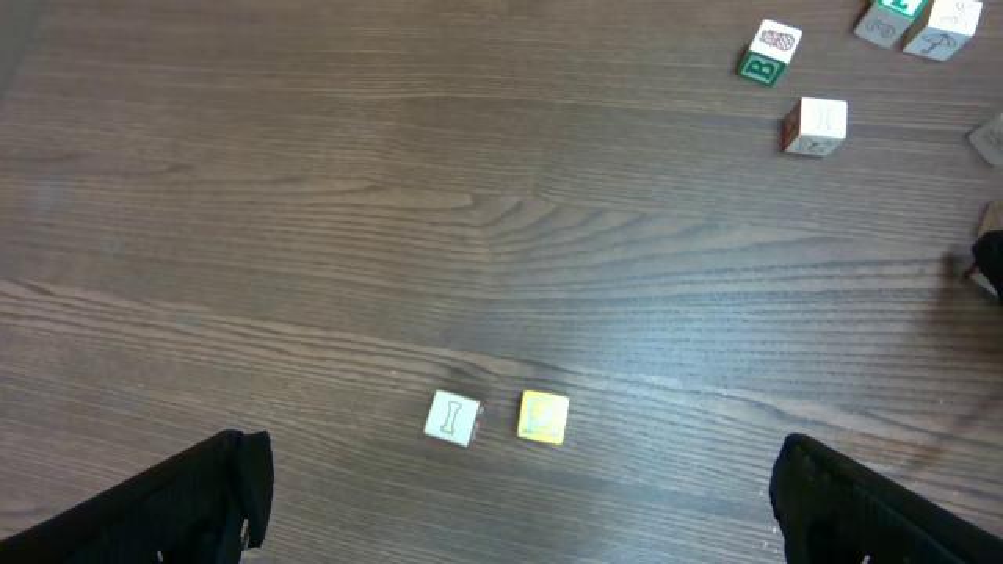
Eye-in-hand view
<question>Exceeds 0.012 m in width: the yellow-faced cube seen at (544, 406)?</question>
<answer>yes</answer>
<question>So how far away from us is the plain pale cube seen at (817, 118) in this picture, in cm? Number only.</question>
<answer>35.4</answer>
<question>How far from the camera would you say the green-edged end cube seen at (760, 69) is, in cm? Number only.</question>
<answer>38.7</answer>
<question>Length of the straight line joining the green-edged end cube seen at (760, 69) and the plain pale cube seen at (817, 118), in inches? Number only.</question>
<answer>2.5</answer>
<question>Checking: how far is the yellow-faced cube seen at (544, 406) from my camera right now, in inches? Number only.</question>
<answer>12.9</answer>
